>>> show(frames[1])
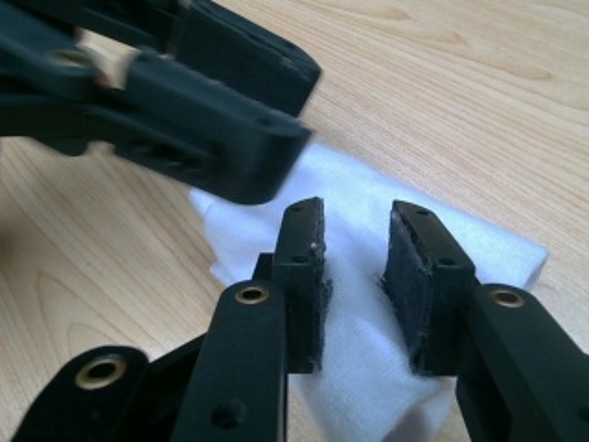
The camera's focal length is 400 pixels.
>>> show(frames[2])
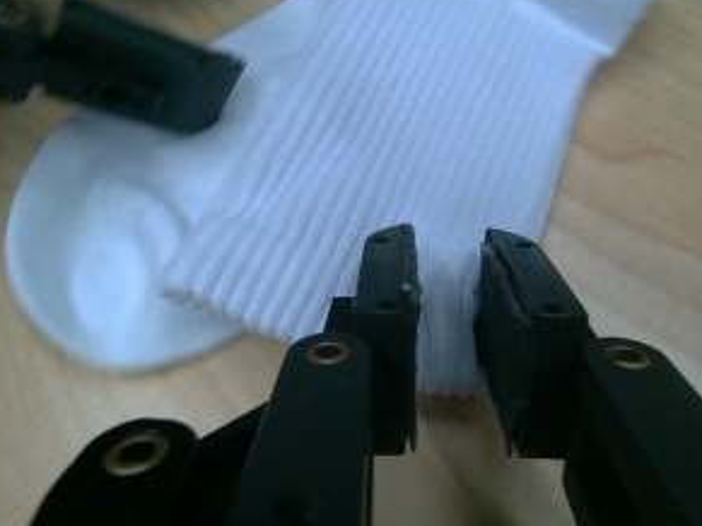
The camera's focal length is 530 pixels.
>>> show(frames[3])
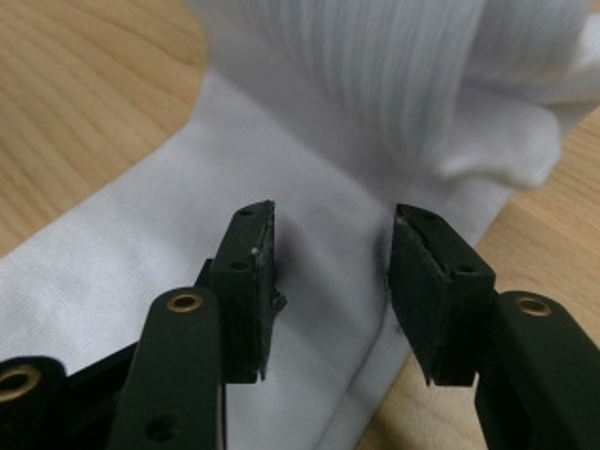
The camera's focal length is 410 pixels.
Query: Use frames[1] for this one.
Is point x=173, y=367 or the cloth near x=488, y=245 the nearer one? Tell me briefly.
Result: Point x=173, y=367 is nearer the lens.
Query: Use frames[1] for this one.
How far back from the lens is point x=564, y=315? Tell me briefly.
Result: I'd estimate 12.8 cm.
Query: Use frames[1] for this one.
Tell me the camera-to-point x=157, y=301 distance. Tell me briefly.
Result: Point x=157, y=301 sits about 15.9 cm away.
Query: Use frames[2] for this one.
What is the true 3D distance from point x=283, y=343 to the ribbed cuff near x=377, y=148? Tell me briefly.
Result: About 4.8 cm apart.
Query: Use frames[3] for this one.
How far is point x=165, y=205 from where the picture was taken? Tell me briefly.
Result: I'd estimate 12.3 cm.
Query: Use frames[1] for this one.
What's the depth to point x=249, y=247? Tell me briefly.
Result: 11.9 cm from the camera.
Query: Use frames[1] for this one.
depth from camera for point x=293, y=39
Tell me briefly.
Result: I'd estimate 22.6 cm.
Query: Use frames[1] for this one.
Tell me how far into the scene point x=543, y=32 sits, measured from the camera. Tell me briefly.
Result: About 19.6 cm.
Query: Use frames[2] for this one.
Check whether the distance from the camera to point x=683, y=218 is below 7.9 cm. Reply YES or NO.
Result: NO.
